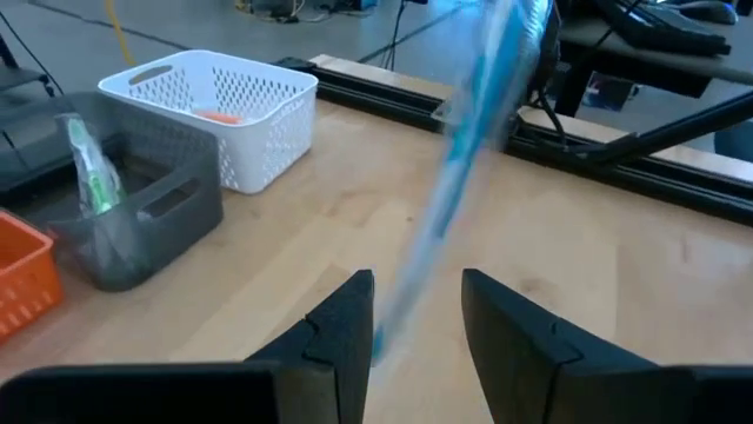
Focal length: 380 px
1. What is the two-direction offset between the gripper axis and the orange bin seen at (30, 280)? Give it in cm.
left: 24.6 cm, then down: 7.3 cm
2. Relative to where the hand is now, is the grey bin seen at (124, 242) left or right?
left
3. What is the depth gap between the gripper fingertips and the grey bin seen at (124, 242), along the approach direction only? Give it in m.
~0.154 m
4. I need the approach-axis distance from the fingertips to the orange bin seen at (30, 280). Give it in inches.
~5.0 in
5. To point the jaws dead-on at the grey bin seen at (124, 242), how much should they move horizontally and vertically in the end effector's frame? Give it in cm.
left: 19.6 cm, then down: 5.6 cm
